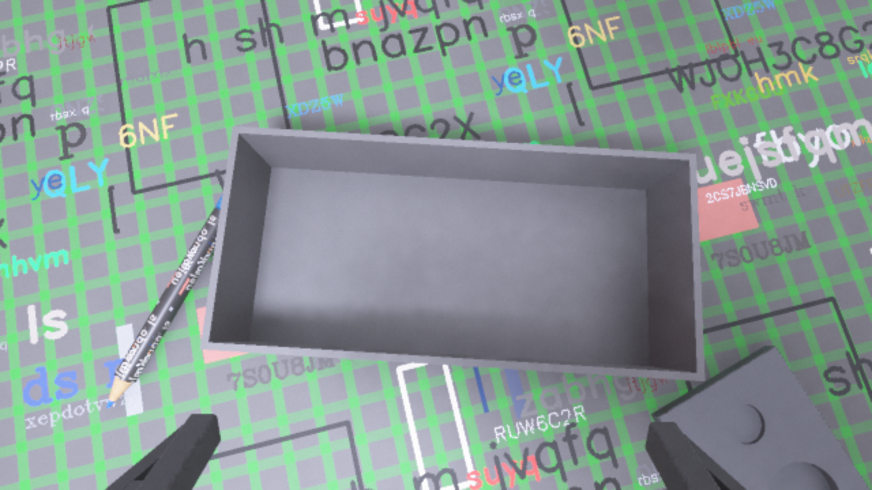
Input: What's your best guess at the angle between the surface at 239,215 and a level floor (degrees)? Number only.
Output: 90
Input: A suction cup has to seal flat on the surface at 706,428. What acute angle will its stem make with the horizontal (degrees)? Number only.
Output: 90
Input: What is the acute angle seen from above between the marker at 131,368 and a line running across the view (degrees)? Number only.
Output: 64
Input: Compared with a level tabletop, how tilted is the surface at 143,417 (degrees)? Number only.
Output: 0
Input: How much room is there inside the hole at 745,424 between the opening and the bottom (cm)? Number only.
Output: 0.3
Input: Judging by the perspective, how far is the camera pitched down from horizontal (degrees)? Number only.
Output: 79
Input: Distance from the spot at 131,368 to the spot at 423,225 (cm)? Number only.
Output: 17.3
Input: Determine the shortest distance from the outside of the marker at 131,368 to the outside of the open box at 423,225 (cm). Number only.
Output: 0.9
